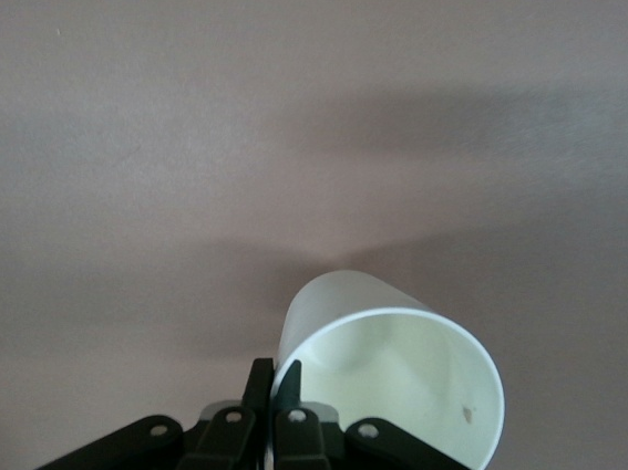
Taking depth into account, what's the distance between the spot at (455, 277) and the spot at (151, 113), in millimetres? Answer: 195mm
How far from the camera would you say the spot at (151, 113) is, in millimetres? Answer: 232mm
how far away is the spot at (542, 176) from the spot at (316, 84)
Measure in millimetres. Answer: 134mm
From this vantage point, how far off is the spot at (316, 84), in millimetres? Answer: 228mm
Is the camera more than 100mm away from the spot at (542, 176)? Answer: yes
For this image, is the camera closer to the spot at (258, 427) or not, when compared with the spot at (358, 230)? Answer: yes
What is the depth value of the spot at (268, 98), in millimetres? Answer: 230mm
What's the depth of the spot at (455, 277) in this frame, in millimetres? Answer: 252mm
